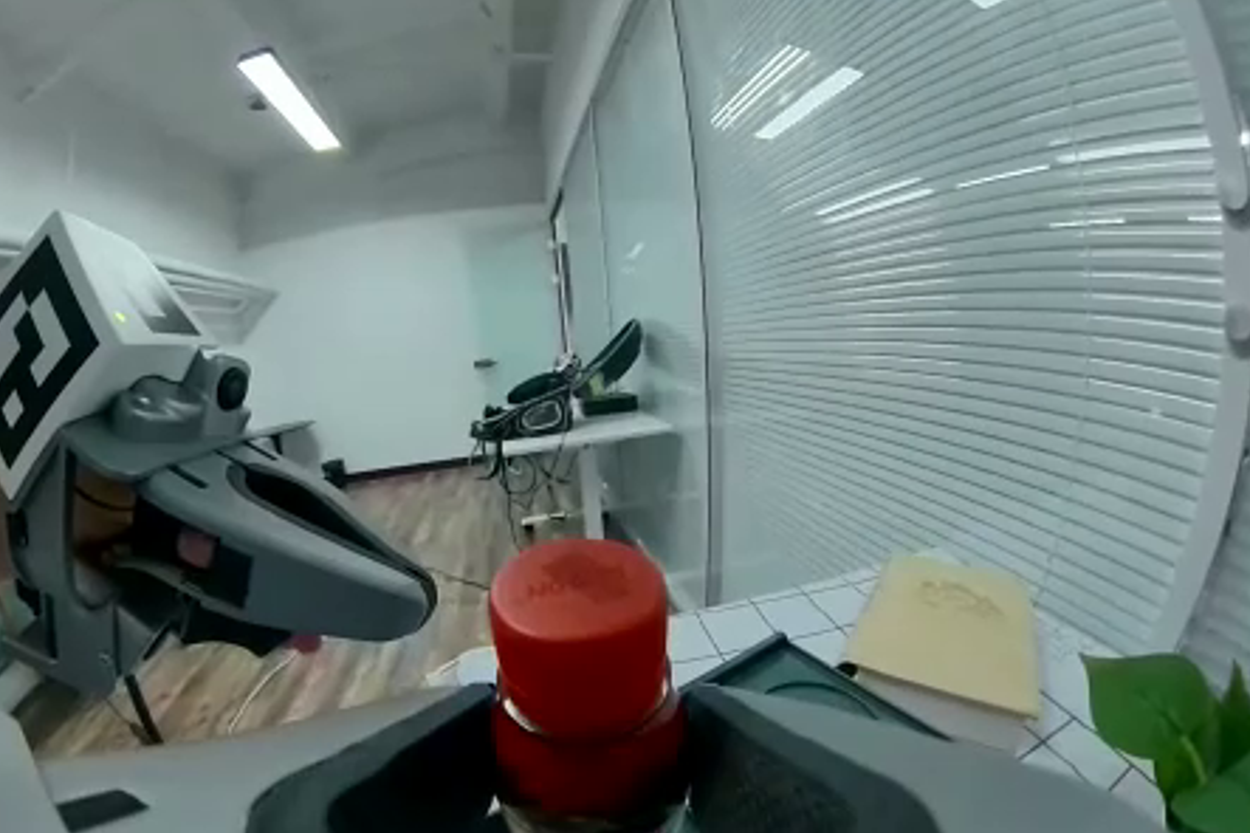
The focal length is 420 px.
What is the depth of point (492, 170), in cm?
355.2
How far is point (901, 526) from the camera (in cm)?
60.1
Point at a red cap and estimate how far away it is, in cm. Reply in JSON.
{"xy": [577, 611], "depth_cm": 6.8}
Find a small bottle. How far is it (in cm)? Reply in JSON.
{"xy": [591, 727], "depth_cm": 6.8}
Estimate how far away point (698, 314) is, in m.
1.216
